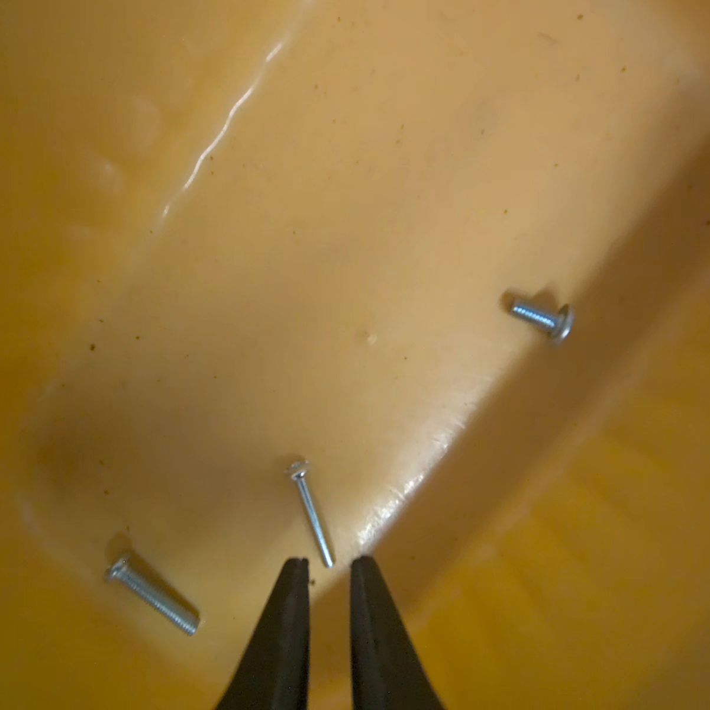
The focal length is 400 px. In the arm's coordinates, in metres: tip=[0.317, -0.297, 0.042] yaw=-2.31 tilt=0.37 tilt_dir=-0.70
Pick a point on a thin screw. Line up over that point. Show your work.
Thin screw: at (309, 513)
Spot straight below the gripper: (337, 510)
Offset right in the image: about -0.008 m
Offset up in the image: about 0.000 m
Image right, in the arm's axes = (cos(yaw), sin(yaw)) = (cos(-2.31), sin(-2.31)) = (-0.674, -0.739)
Image up, in the arm's axes = (-sin(yaw), cos(yaw)) = (0.739, -0.674)
Move = offset right * image right + offset up * image up = -0.008 * (-0.674, -0.739) + 0.000 * (0.739, -0.674) = (0.005, 0.006) m
New position = tip + move = (0.317, -0.297) + (0.005, 0.006) = (0.322, -0.291) m
Distance to move = sqrt(0.005^2 + 0.006^2) = 0.008 m
Lined up to begin with (within 0.02 m)? 0.008 < 0.02, so yes
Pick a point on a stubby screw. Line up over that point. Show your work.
Stubby screw: at (543, 317)
Spot straight below the gripper: (337, 510)
Offset right in the image: about 0.061 m
Offset up in the image: about 0.057 m
Image right, in the arm's axes = (cos(yaw), sin(yaw)) = (cos(-2.31), sin(-2.31)) = (-0.674, -0.739)
Image up, in the arm's axes = (-sin(yaw), cos(yaw)) = (0.739, -0.674)
Move = offset right * image right + offset up * image up = 0.061 * (-0.674, -0.739) + 0.057 * (0.739, -0.674) = (0.001, -0.083) m
New position = tip + move = (0.317, -0.297) + (0.001, -0.083) = (0.318, -0.380) m
Distance to move = sqrt(0.001^2 + (-0.083)^2) = 0.083 m
Lined up to begin with (within 0.02 m)? 0.083 >= 0.02, so no
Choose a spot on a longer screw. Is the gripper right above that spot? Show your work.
Longer screw: at (152, 593)
Spot straight below the gripper: (337, 510)
Offset right in the image: about -0.058 m
Offset up in the image: about -0.023 m
Image right, in the arm's axes = (cos(yaw), sin(yaw)) = (cos(-2.31), sin(-2.31)) = (-0.674, -0.739)
Image up, in the arm's axes = (-sin(yaw), cos(yaw)) = (0.739, -0.674)
Move = offset right * image right + offset up * image up = -0.058 * (-0.674, -0.739) + (-0.023) * (0.739, -0.674) = (0.022, 0.058) m
New position = tip + move = (0.317, -0.297) + (0.022, 0.058) = (0.339, -0.239) m
Distance to move = sqrt(0.022^2 + 0.058^2) = 0.062 m
Lined up (within 0.02 m)? 0.062 >= 0.02, so no
